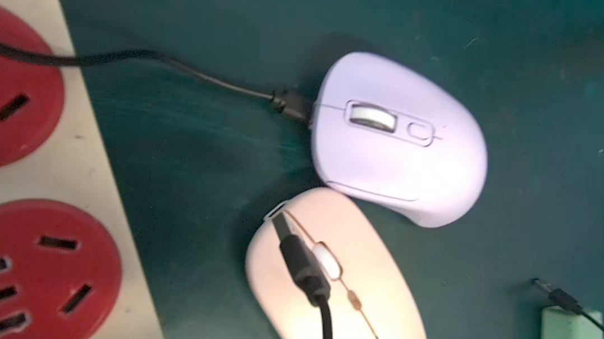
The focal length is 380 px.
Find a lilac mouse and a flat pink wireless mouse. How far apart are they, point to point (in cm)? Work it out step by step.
Lilac mouse: at (399, 138), depth ≈ 15.2 cm
Flat pink wireless mouse: at (353, 335), depth ≈ 14.5 cm
Offset across the image ≈ 7.4 cm
Depth offset = 15.2 − 14.5 = 0.7 cm
Distance = √(offset across the image² + depth offset²) = √(7.4² + 0.7²) = 7.4 cm
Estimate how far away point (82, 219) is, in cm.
9.3
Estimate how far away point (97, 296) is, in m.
0.094
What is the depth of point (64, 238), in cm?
9.1
